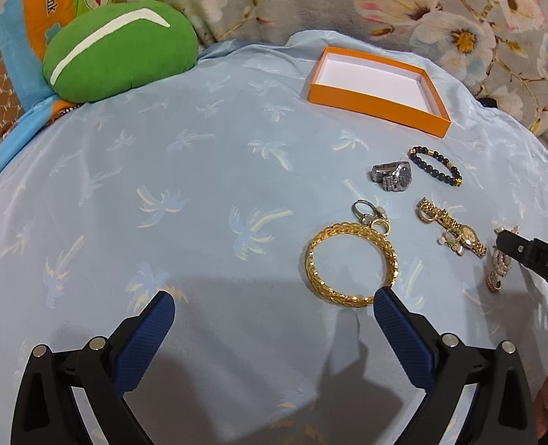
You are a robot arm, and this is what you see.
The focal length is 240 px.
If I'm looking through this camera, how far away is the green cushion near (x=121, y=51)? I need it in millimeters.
304mm

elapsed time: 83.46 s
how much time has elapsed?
83.46 s

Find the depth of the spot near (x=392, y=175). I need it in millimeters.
186mm

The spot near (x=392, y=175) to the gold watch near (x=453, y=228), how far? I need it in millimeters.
70mm

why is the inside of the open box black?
it's not, the inside is white

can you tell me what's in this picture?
a gripper reaches over a pale blue patterned cloth with some jewelry, an open box and a cushion on it, and another gripper pokes in from the right.

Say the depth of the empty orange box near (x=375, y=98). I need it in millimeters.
270mm

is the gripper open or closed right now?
it's open

